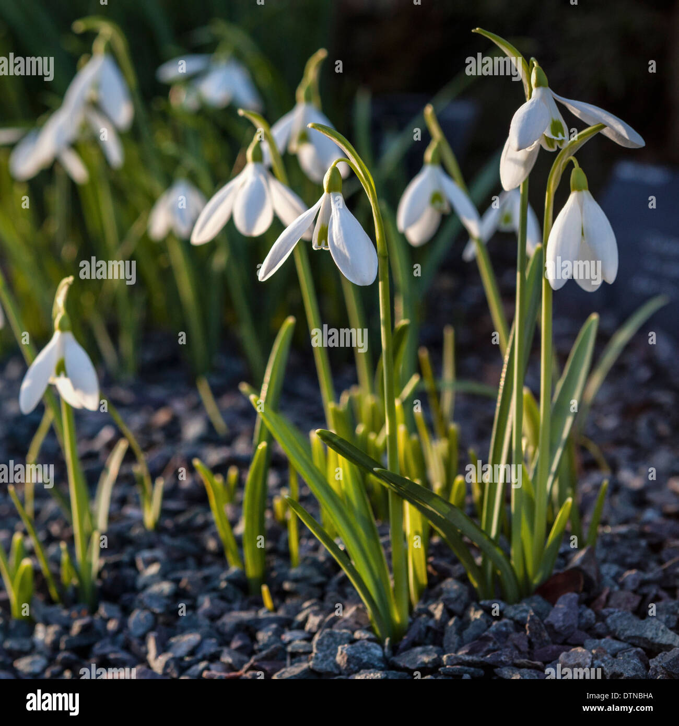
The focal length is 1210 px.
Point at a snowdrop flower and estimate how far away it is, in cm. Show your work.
Position in the image: (552, 130)
Opposite edges: (505, 143), (617, 117)
Span in the image = sqrt((617 - 505)^2 + (143 - 117)^2) = 115 px
Physical span ≈ 2.8 cm
Depth = focal length * physical span / span in the image = 1210 * 2.8 / 115 = 29.5 cm
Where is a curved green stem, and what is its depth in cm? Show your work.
Position in the image: (388, 377)
Opposite edges: (334, 130), (403, 631)
Span in the image = sqrt((403 - 334)^2 + (631 - 130)^2) = 506 px
Physical span ≈ 13.3 cm
Depth = focal length * physical span / span in the image = 1210 * 13.3 / 506 = 31.8 cm
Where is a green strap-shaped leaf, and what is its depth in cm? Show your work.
Position in the image: (505, 399)
Opposite edges: (486, 530), (538, 245)
Span in the image = sqrt((538 - 486)^2 + (530 - 245)^2) = 290 px
Physical span ≈ 8.4 cm
Depth = focal length * physical span / span in the image = 1210 * 8.4 / 290 = 35.0 cm
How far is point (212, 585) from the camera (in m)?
0.392
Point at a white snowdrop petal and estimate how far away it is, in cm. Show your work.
Position in the image: (563, 241)
Opposite edges: (552, 288), (576, 191)
Span in the image = sqrt((576 - 552)^2 + (288 - 191)^2) = 100 px
Physical span ≈ 2.4 cm
Depth = focal length * physical span / span in the image = 1210 * 2.4 / 100 = 29.0 cm
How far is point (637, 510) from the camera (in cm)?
42.2
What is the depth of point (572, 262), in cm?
29.6
